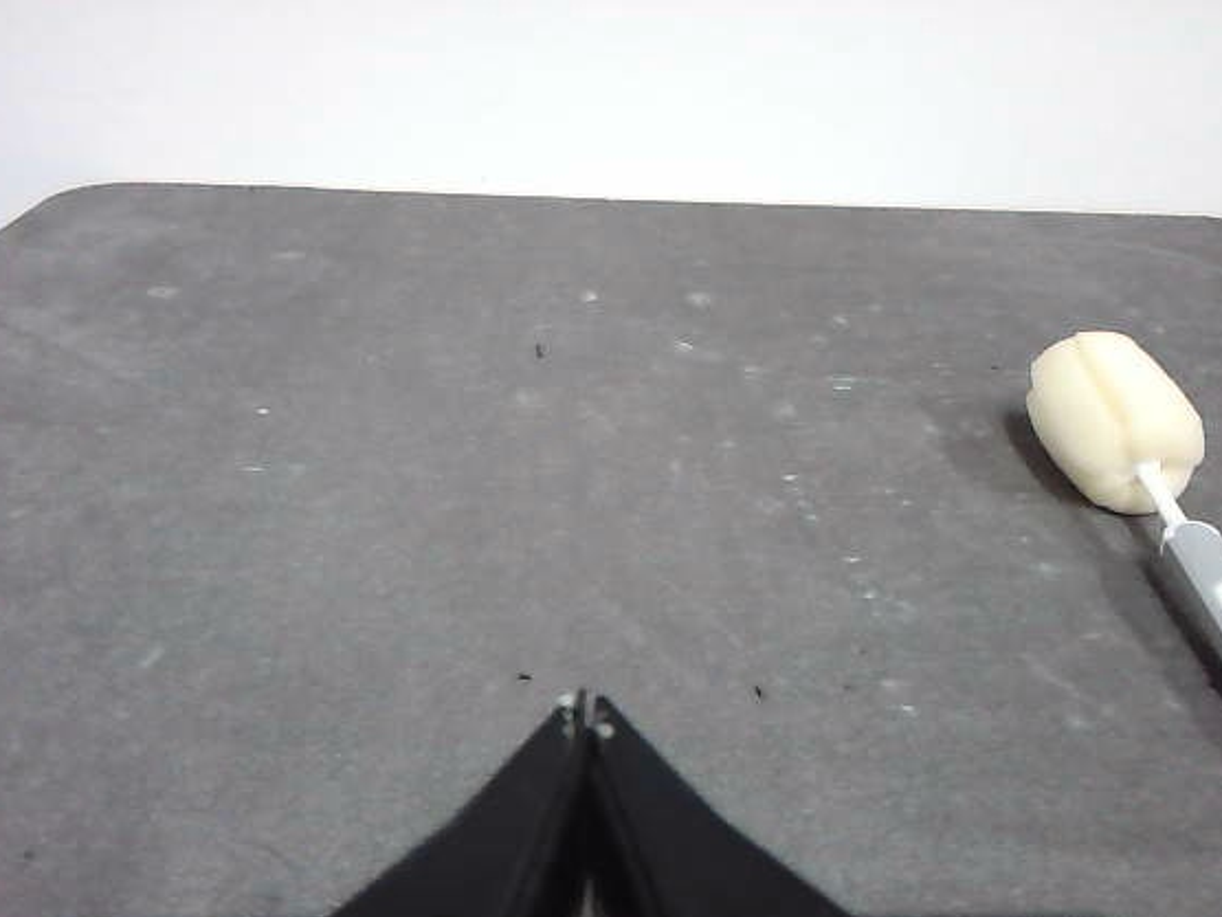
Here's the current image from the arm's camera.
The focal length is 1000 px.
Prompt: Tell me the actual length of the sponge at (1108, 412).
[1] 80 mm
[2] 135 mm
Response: 1

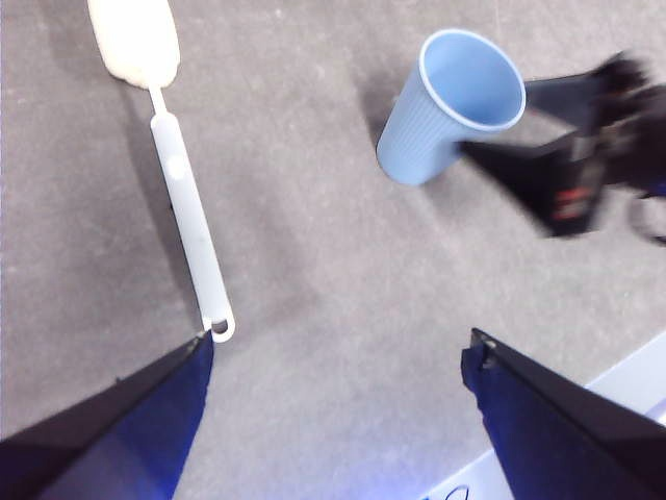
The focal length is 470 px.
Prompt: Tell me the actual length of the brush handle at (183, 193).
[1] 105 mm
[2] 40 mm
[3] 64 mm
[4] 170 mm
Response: 4

